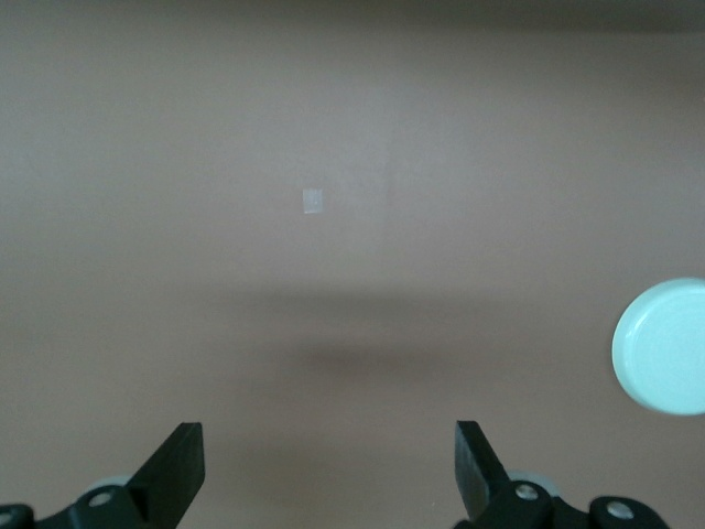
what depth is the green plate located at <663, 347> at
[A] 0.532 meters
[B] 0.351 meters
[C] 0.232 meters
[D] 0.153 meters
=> A
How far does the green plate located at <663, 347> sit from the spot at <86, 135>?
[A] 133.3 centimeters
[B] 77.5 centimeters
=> B
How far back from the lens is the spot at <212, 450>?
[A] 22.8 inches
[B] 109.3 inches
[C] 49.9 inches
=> A
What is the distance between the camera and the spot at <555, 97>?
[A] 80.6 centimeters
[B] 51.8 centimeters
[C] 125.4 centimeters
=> B
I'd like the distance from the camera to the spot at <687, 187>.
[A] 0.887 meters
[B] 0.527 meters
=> B
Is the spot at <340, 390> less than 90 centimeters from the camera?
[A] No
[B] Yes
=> B
